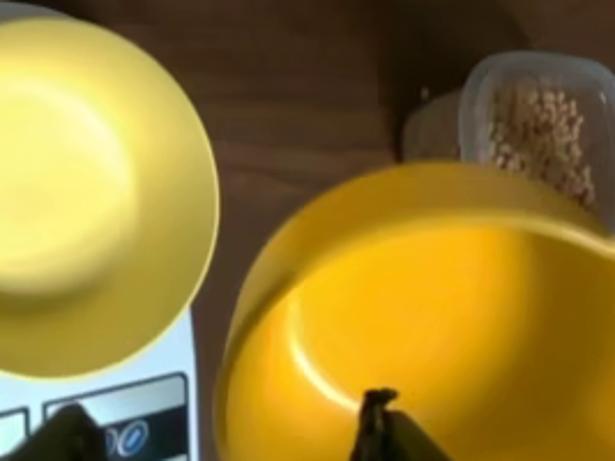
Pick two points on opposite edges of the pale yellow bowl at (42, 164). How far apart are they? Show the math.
Actual size ≈ 11.6 cm
Edges: (44, 19), (44, 376)
Size in the image = 376 - 19 = 357 px
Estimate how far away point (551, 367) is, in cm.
13.2
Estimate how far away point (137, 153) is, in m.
0.299
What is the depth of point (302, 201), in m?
0.412
